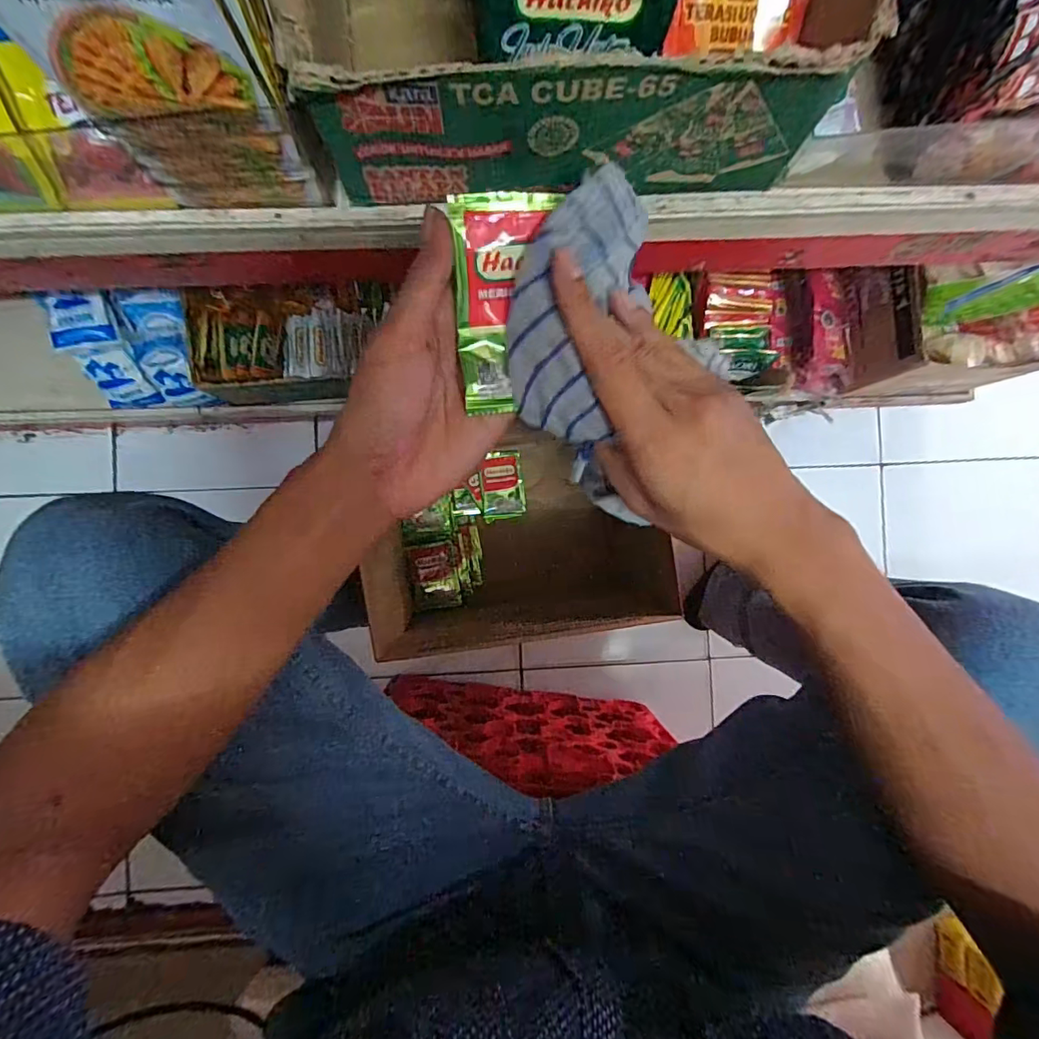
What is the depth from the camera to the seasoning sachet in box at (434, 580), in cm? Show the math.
Edge pixels: (429, 543), (438, 609)
Actual span across the line of sight ≈ 10.2 cm
Span in pixels = √((438 − 429)² + (609 − 543)²) = 67 px
Focal length ≈ 500 px
Distance = focal length × actual span ÷ span in pixels = 500 × 10.2 ÷ 67 = 76.1 cm
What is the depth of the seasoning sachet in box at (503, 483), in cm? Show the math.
Edge pixels: (499, 451), (506, 519)
Actual span across the line of sight ≈ 10.6 cm
Span in pixels = √((506 − 499)² + (519 − 451)²) = 68 px
Distance = focal length × actual span ÷ span in pixels = 500 × 10.6 ÷ 68 = 77.9 cm
